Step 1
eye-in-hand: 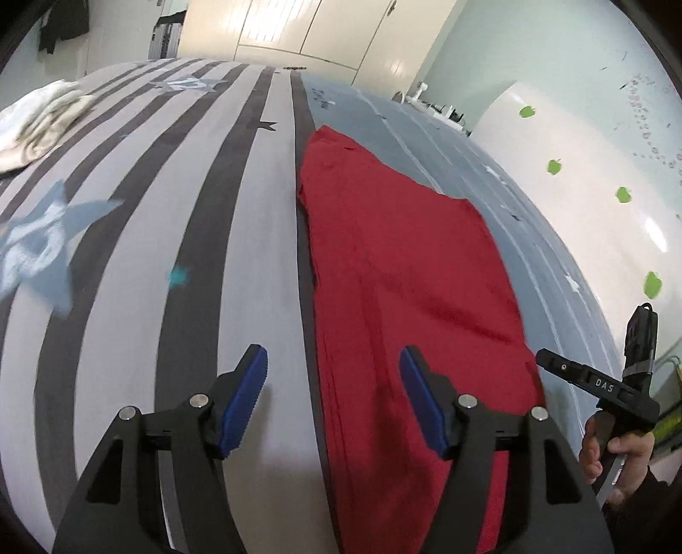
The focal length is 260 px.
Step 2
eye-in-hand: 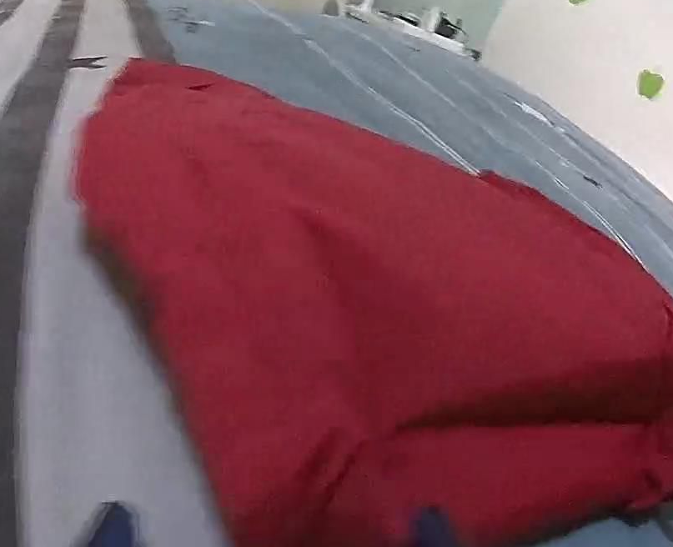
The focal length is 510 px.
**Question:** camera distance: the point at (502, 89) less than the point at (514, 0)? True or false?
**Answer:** True.

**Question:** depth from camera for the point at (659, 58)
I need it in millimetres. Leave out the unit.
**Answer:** 916

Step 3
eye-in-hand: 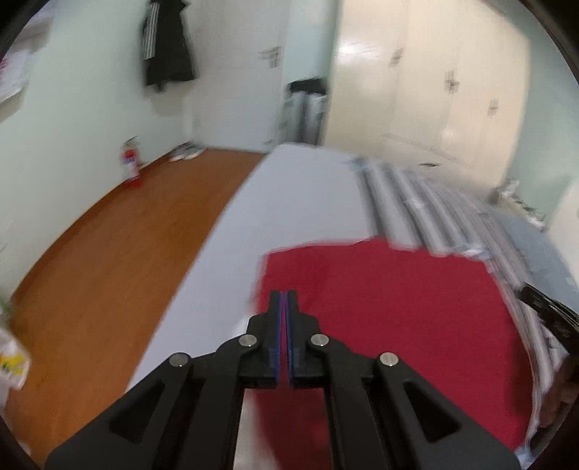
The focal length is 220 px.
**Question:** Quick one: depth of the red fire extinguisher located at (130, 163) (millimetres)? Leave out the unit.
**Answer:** 1266

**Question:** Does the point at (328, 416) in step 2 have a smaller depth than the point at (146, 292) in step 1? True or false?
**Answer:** True.

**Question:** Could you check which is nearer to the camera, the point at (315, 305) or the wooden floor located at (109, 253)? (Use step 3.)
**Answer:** point at (315, 305)

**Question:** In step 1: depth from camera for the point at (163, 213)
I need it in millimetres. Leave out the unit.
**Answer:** 210

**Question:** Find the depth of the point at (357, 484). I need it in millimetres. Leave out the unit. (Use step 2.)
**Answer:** 113

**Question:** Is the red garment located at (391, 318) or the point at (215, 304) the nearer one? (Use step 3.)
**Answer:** red garment located at (391, 318)

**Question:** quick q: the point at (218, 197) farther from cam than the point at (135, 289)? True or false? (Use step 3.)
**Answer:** True.

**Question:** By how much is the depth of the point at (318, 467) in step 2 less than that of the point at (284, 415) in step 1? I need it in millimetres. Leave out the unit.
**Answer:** 37

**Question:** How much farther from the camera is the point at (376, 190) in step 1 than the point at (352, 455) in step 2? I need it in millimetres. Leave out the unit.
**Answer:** 203

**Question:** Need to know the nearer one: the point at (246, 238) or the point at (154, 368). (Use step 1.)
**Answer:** point at (154, 368)

